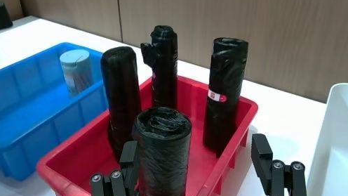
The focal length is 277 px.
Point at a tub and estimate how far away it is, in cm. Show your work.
Location: (74, 70)
Endpoints: (63, 75), (90, 68)
Apparent size = √((90 − 63)² + (75 − 68)²) = 28 px
True size ≈ 4.6 cm
Distance = focal length × true size ÷ apparent size = 277 × 4.6 ÷ 28 = 45.5 cm
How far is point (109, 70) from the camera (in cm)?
31.6
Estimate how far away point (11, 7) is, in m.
0.84
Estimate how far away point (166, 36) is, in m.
0.39
